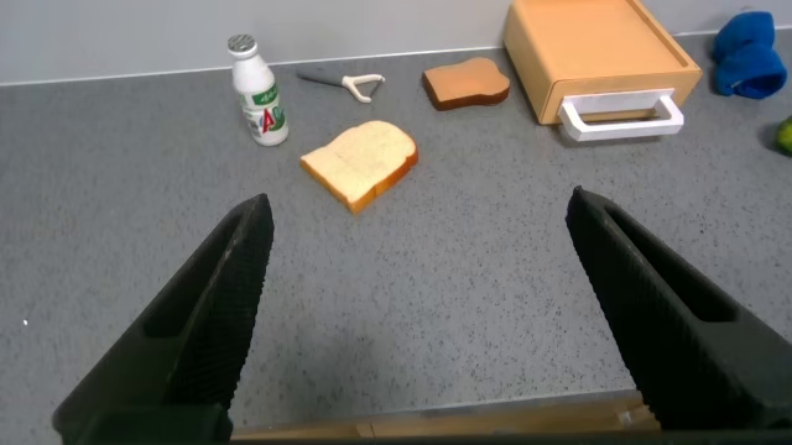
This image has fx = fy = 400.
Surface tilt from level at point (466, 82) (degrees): 0
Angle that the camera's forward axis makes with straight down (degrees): 36
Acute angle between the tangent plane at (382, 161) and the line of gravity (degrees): 89
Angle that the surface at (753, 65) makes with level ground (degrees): 31
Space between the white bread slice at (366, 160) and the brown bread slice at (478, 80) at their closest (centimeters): 7.6
